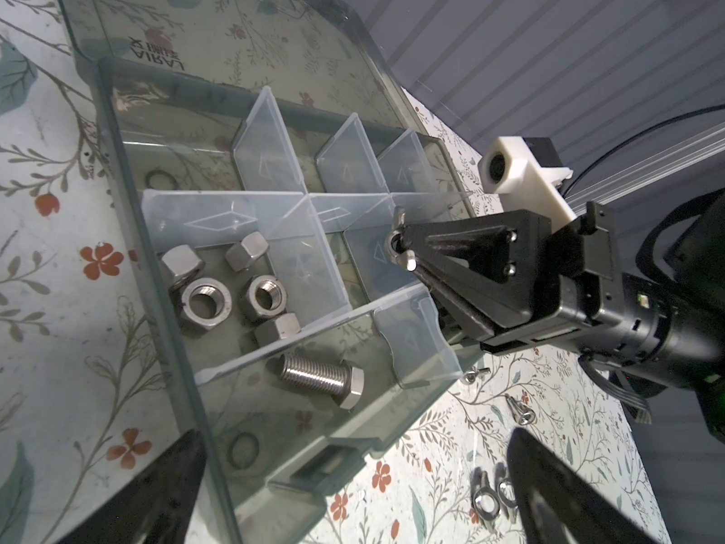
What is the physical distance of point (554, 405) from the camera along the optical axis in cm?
41.0

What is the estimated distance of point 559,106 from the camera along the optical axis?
53.2 centimetres

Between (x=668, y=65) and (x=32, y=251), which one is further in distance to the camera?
(x=668, y=65)

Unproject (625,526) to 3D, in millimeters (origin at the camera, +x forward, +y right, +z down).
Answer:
(62, 52, 47)

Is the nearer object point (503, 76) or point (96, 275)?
point (96, 275)

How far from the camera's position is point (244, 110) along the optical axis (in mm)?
176

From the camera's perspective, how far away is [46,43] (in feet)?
0.501

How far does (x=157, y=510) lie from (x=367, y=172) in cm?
19.8

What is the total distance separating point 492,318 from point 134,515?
160 millimetres

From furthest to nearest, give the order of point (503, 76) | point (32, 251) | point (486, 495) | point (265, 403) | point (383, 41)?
point (503, 76) → point (383, 41) → point (486, 495) → point (265, 403) → point (32, 251)

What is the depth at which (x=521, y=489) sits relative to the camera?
0.089 metres

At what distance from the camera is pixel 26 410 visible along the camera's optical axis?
10.9 cm

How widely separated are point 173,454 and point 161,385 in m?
0.072

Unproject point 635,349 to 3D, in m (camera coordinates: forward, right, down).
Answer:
(0.174, 0.152, 0.040)

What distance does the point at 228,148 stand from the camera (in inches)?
7.84

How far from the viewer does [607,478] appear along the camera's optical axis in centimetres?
44.2

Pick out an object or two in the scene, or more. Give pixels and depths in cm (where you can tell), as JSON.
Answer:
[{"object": "single silver bolt", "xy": [320, 379], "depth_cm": 17.3}, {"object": "organizer case", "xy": [134, 225]}]

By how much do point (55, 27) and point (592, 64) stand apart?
24.74 inches
